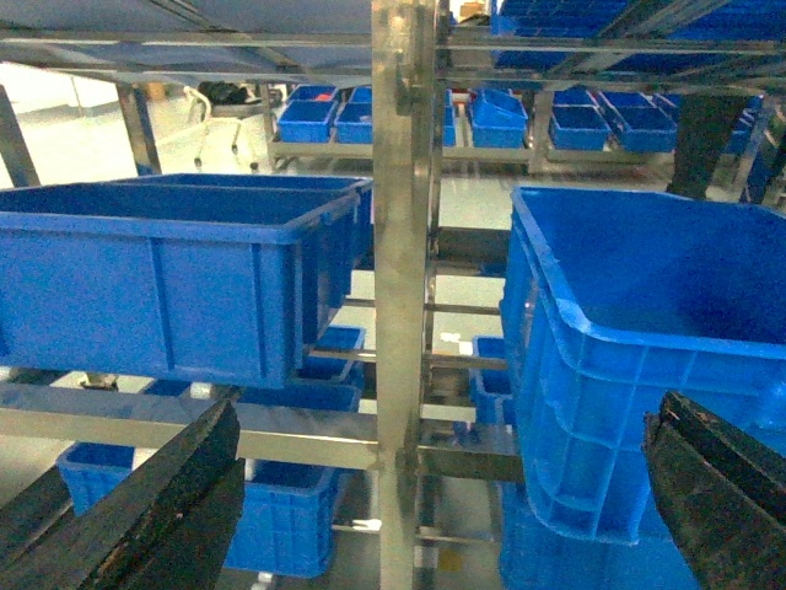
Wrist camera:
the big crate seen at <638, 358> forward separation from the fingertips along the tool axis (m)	0.153
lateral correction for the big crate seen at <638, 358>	right
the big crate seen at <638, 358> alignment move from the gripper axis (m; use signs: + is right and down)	0.124, 0.100
